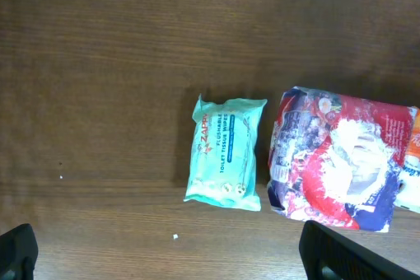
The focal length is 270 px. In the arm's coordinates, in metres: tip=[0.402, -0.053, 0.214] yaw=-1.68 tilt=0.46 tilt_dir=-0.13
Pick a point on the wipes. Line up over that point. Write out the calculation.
Wipes: pixel (226, 151)
Going straight down, the gripper lands at: (168, 172)
Error right in the image ≈ 0.059 m
Error up in the image ≈ 0.027 m
Image right, in the arm's axes = (cos(yaw), sin(yaw)) = (cos(-1.68), sin(-1.68)) = (-0.109, -0.994)
Image up, in the arm's axes = (-sin(yaw), cos(yaw)) = (0.994, -0.109)
Move = error right × image right + error up × image up = 0.059 × (-0.109, -0.994) + 0.027 × (0.994, -0.109) = (0.020, -0.062) m
Goal = tip + move = (0.402, -0.053) + (0.020, -0.062) = (0.422, -0.115) m
Length of the move = √(0.020² + (-0.062)²) = 0.065 m
Lined up before moving (within 0.02 m)? 0.065 ≥ 0.02, so no
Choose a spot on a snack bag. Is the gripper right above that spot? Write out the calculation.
Snack bag: pixel (338, 163)
Going straight down, the gripper lands at: (168, 172)
Error right in the image ≈ 0.164 m
Error up in the image ≈ 0.016 m
Image right, in the arm's axes = (cos(yaw), sin(yaw)) = (cos(-1.68), sin(-1.68)) = (-0.109, -0.994)
Image up, in the arm's axes = (-sin(yaw), cos(yaw)) = (0.994, -0.109)
Move = error right × image right + error up × image up = 0.164 × (-0.109, -0.994) + 0.016 × (0.994, -0.109) = (-0.002, -0.165) m
Goal = tip + move = (0.402, -0.053) + (-0.002, -0.165) = (0.400, -0.218) m
Length of the move = √((-0.002)² + (-0.165)²) = 0.165 m
Lined up (within 0.02 m)? 0.165 ≥ 0.02, so no
